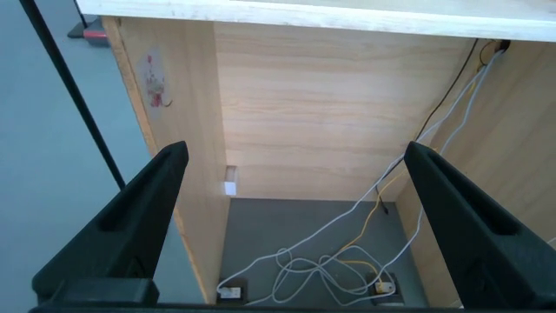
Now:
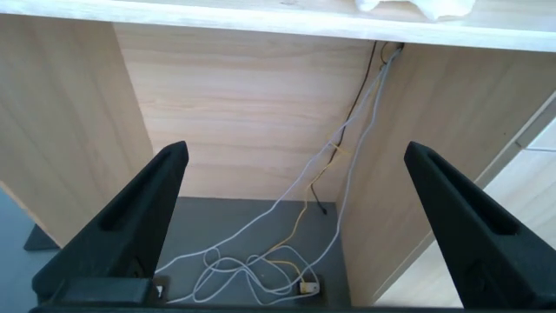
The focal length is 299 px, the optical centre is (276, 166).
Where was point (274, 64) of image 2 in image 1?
[365, 66]
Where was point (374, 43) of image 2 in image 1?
[474, 43]
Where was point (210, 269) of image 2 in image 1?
[285, 269]
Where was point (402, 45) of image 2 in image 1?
[507, 45]
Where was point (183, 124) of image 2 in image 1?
[261, 126]
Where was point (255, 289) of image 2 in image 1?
[333, 290]
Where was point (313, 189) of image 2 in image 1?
[377, 189]
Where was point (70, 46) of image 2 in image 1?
[196, 52]
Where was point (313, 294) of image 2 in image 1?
[389, 294]
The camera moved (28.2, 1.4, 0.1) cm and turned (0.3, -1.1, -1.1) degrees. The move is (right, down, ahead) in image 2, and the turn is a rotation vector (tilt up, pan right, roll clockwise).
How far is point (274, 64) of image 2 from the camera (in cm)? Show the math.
Same point in image 1: (365, 66)
Lens distortion: small
With the camera's turn undone = (365, 66) rotated by (-0.3, 1.1, 1.1) degrees = (373, 69)
Parallax in x = 373 - 274 = 99 px
Pixels from centre = 373 - 276 = 97 px
Depth = (focal length * move right - pixels from centre * move ahead) / parallax = (299 * 28.2 - 97 * 0.1) / 99 = (8431.8 - 9.7) / 99 = 8422.1 / 99 = 85.1 cm
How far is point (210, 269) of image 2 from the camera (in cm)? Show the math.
Same point in image 1: (285, 269)
Lens distortion: small
With the camera's turn undone = (285, 269) rotated by (-0.3, 1.1, 1.1) degrees = (289, 271)
Parallax in x = 289 - 210 = 79 px
Pixels from centre = 289 - 276 = 13 px
Depth = (focal length * move right - pixels from centre * move ahead) / parallax = (299 * 28.2 - 13 * 0.1) / 79 = (8431.8 - 1.3) / 79 = 8430.5 / 79 = 106.7 cm
